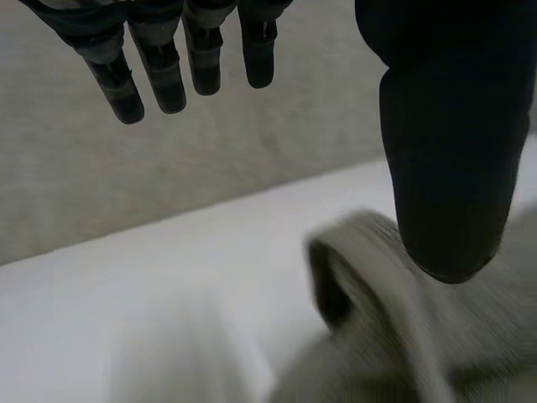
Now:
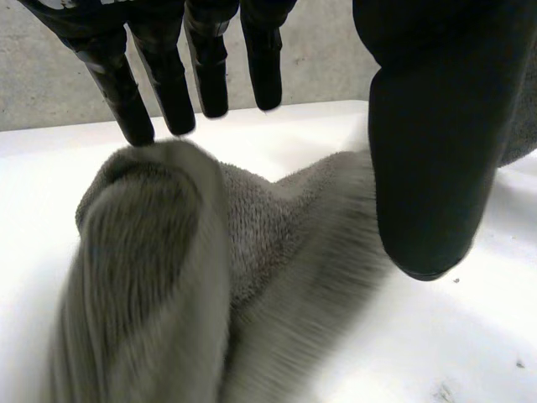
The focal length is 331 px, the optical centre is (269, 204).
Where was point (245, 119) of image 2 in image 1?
[366, 175]
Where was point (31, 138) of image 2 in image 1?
[195, 221]
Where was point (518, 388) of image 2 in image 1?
out of view
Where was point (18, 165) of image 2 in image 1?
[198, 247]
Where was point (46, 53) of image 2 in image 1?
[200, 150]
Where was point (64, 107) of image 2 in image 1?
[213, 190]
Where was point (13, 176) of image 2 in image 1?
[198, 258]
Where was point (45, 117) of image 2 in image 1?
[200, 201]
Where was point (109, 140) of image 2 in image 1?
[256, 214]
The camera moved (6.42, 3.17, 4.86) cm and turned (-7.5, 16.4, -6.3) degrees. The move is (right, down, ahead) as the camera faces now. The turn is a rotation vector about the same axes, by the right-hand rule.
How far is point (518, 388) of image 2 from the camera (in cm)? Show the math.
Match in image 1: out of view, so can't triangulate
Estimated depth ≈ 20.9 cm
